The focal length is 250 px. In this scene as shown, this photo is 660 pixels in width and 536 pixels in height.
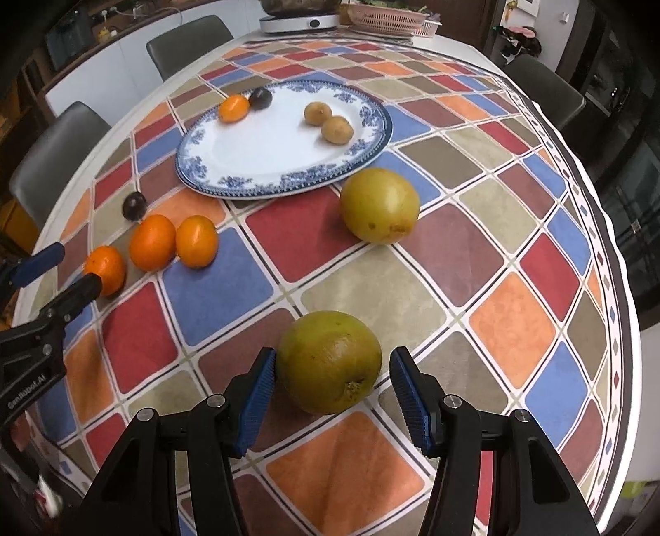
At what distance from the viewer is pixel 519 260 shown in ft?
0.545

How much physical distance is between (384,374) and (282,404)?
60 mm

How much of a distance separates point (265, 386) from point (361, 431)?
0.211 feet

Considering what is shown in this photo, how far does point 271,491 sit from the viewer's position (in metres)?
0.106

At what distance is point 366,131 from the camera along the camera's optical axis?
0.204 metres

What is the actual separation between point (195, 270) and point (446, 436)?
0.567ft

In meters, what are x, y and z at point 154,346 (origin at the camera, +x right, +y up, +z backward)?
(-0.122, -0.042, -0.138)

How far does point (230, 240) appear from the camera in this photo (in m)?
0.168

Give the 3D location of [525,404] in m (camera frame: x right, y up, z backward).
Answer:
(0.132, -0.083, -0.124)

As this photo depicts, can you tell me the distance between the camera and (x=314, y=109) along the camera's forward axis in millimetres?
201

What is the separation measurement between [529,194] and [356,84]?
263mm

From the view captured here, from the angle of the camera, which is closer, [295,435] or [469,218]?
[295,435]

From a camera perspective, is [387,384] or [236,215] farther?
[236,215]

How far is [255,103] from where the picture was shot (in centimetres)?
22.6

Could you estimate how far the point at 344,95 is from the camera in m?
0.236

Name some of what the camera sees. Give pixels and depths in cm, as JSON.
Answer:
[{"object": "blue-rimmed white plate", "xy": [231, 186], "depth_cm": 17.4}, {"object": "yellow pear", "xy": [380, 205], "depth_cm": 13.1}, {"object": "green pear", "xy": [329, 362], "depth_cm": 9.6}]

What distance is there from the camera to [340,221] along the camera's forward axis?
17.5 cm

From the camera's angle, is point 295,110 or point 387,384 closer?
point 387,384
